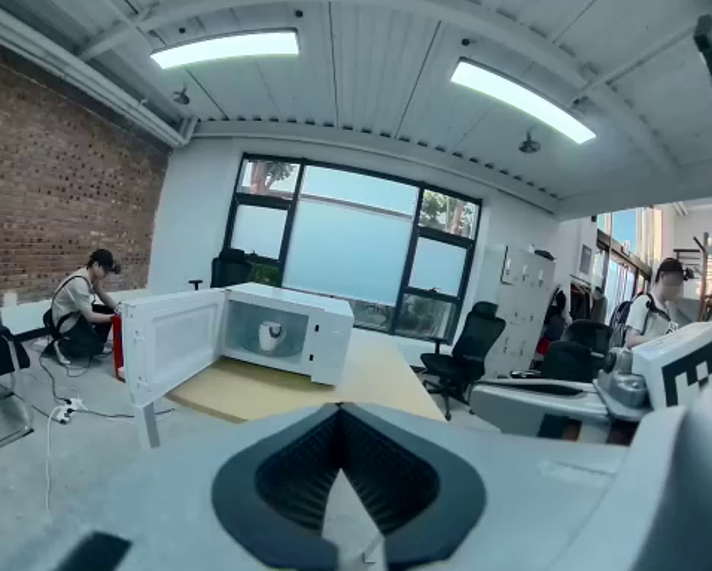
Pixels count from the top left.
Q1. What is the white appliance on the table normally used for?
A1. Heating food and drinks

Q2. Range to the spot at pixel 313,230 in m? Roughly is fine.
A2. The depth is 2.7 meters.

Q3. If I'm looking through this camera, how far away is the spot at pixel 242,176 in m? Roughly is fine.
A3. I'd say 2.6 meters.

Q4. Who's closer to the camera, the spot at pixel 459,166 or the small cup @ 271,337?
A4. Closer: the small cup @ 271,337

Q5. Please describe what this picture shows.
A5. A wide-angle view from a gripper shows a room with a brick wall and large windows, where an open white microwave containing a white cup stands on a table, with office chairs and two people in the background.

